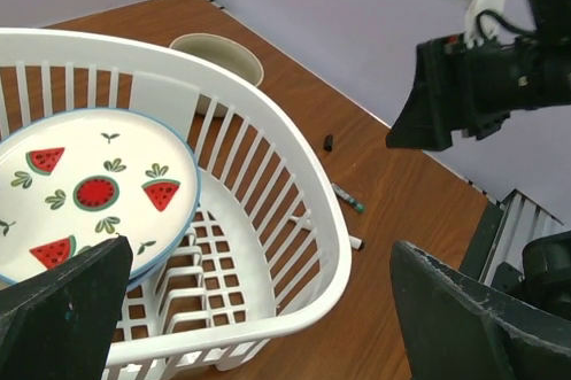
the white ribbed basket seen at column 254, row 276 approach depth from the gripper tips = 0.166 m
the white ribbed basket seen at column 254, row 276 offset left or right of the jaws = left by 0.022 m
